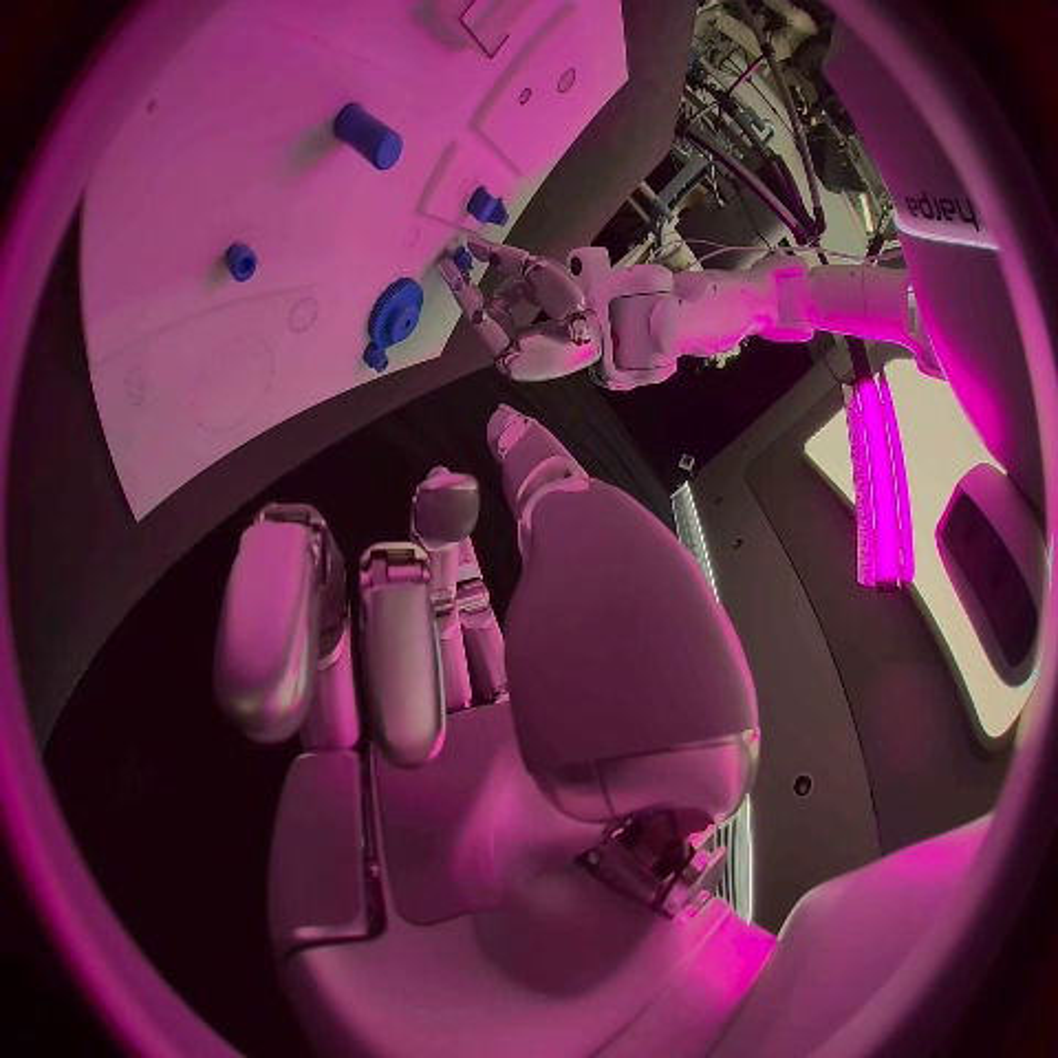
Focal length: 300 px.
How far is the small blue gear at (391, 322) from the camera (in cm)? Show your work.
Actual span ≈ 5.8 cm
Edges: (379, 346), (412, 281)
Apparent span = √((412 - 379)² + (346 - 281)²) = 73 px
Depth = focal length × actual span / apparent span = 300 × 5.8 / 73 = 23.8 cm
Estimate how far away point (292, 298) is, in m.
0.138
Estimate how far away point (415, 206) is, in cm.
16.6
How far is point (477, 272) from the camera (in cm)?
31.8
